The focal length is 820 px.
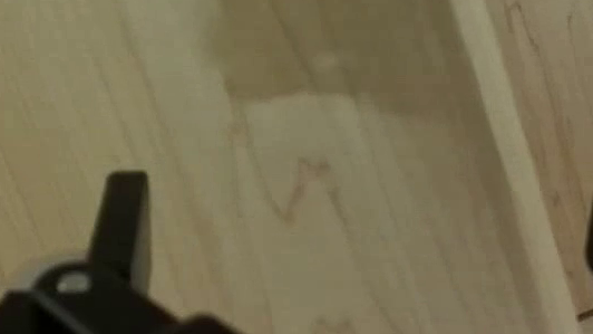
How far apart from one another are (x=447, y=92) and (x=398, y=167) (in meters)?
0.024

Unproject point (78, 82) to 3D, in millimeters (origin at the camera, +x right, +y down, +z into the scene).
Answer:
(-64, -25, 234)

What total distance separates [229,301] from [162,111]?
61 mm

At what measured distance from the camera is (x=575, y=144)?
49.4cm

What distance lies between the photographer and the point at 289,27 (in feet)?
0.645

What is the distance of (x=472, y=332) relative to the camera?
0.711 ft

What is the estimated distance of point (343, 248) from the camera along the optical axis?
0.220 meters

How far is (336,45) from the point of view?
19.4cm

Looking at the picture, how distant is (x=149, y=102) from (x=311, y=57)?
5.3cm

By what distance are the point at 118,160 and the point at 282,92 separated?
63 mm

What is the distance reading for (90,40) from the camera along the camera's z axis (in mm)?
225

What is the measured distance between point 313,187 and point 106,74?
0.221 feet

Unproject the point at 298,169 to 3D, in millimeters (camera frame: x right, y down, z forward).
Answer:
(0, 0, 214)

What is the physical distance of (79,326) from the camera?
104 mm

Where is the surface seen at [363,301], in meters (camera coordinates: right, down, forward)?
(0.018, 0.036, 0.225)

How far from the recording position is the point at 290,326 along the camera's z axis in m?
0.239

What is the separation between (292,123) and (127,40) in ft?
0.170

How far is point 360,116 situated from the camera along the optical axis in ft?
0.657
